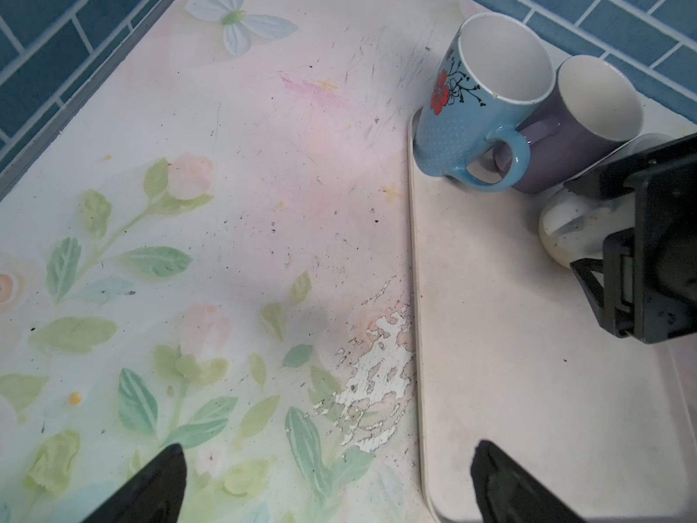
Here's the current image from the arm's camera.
[INFO] farther item, the spot at pixel column 189, row 295 vs the spot at pixel column 304, row 140: The spot at pixel column 304, row 140
[INFO] depth to the spot at pixel column 347, row 79: 13 inches
[INFO] greater camera distance (the spot at pixel column 133, row 433, the spot at pixel column 476, row 368): The spot at pixel column 476, row 368
[INFO] the spot at pixel column 444, row 501 observed depth: 9 inches
[INFO] sensor-to-spot at pixel column 200, row 52 distance: 12 inches
